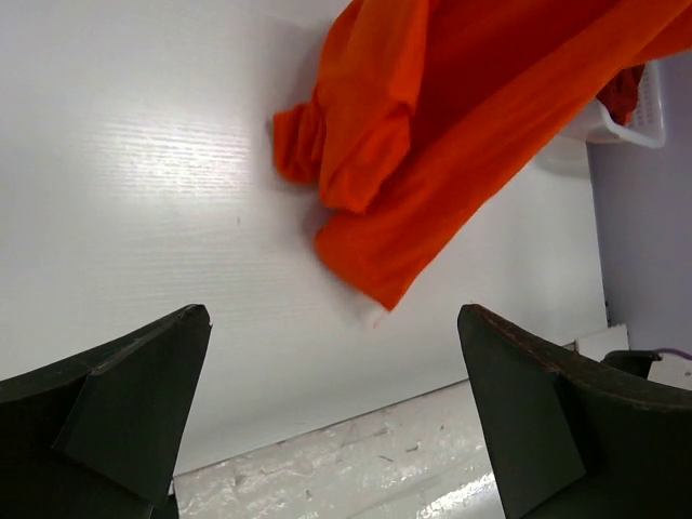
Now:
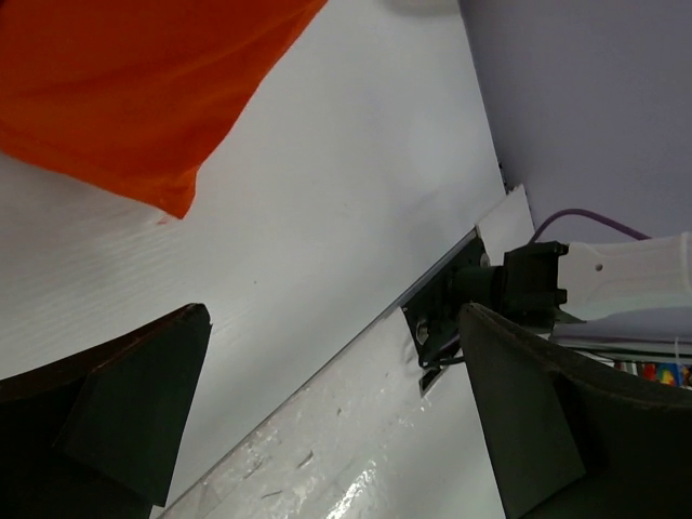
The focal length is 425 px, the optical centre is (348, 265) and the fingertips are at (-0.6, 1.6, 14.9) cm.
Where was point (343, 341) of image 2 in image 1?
[456, 377]
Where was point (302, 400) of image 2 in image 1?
[419, 404]
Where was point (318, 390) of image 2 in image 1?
[431, 404]
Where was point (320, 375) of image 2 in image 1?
[435, 394]
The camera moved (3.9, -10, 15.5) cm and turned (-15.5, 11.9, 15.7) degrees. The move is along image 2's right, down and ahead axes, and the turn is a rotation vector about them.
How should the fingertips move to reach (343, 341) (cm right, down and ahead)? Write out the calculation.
Same point in image 1: (456, 377)
Lens distortion: small
Corrected for the turn = (456, 377) rotated by (15.5, -11.9, -15.7) degrees = (374, 239)
Parallax in y = 239 - 341 = -102 px
Pixels from centre = 239 - 265 = -26 px
Depth = (focal length * move down - pixels from centre * move ahead) / parallax = (425 * (-10) - (-26) * 15.5) / (-102) = (-4250 - (-403)) / (-102) = -3847 / (-102) = 37.7 cm
Right of the camera = (x - centre x) * depth / focal length = (343 - 348) * 37.7 / 425 = -0.4 cm
Down from the camera = (y - centre y) * depth / focal length = (341 - 265) * 37.7 / 425 = 6.7 cm
From the fingertips = (right, down, depth) - fingertips = (-0.4, 6.7, 37.7) - (-0.6, 1.6, 14.9) = (0.2, 5.1, 22.8) cm
Between the fingers? no
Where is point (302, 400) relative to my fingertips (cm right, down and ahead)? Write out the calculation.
Same point in image 1: (419, 404)
Lens distortion: small
Corrected for the turn = (419, 404) rotated by (15.5, -11.9, -15.7) degrees = (347, 273)
Parallax in y = 273 - 400 = -127 px
Pixels from centre = 273 - 265 = 8 px
Depth = (focal length * move down - pixels from centre * move ahead) / parallax = (425 * (-10) - 8 * 15.5) / (-127) = (-4250 - 124) / (-127) = -4374 / (-127) = 34.4 cm
Right of the camera = (x - centre x) * depth / focal length = (302 - 348) * 34.4 / 425 = -3.7 cm
Down from the camera = (y - centre y) * depth / focal length = (400 - 265) * 34.4 / 425 = 10.9 cm
From the fingertips = (right, down, depth) - fingertips = (-3.7, 10.9, 34.4) - (-0.6, 1.6, 14.9) = (-3.1, 9.3, 19.5) cm
Between the fingers? no
